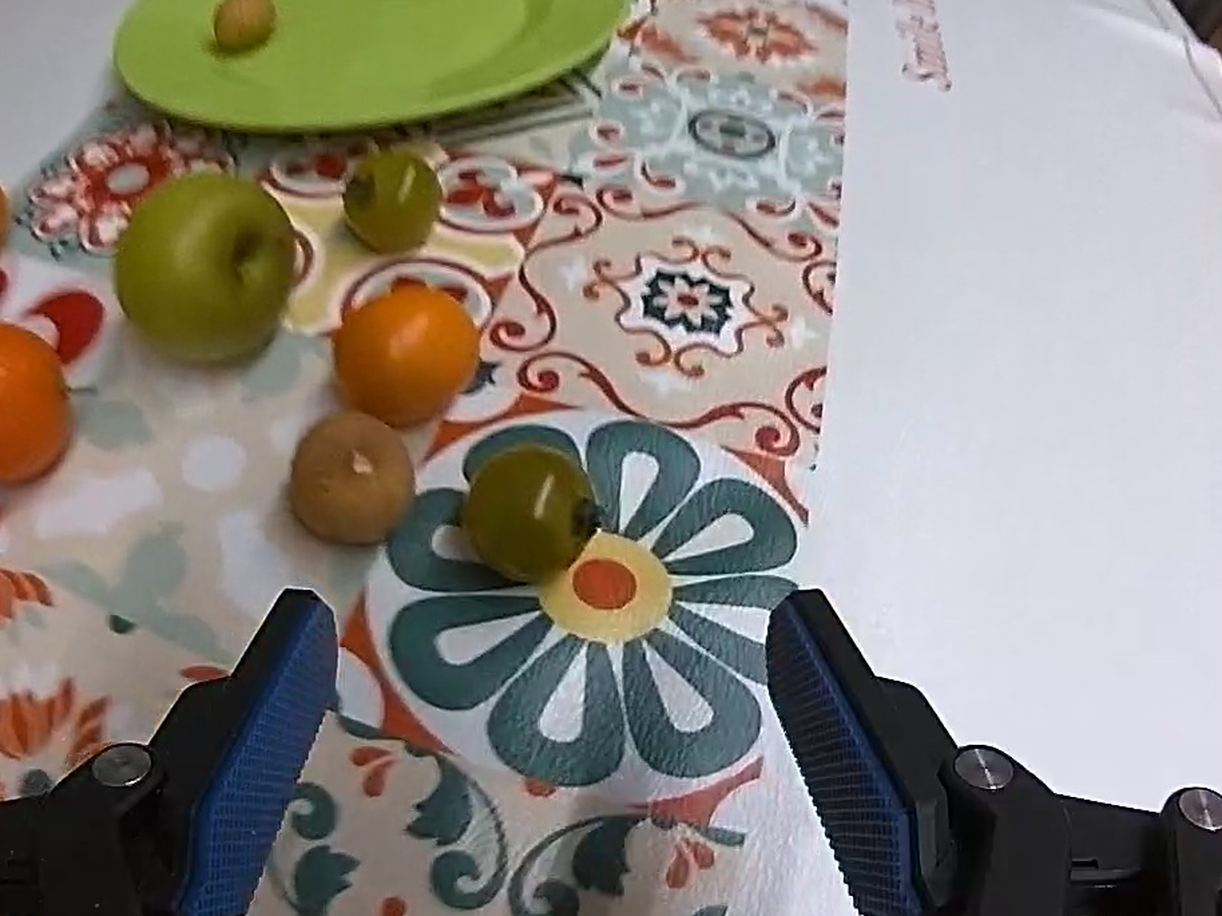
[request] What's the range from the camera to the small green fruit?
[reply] 16.4 cm
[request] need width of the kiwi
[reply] 2.6 cm
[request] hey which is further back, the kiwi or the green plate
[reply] the green plate
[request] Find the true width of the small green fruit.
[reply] 2.9 cm
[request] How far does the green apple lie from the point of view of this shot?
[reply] 18.2 cm
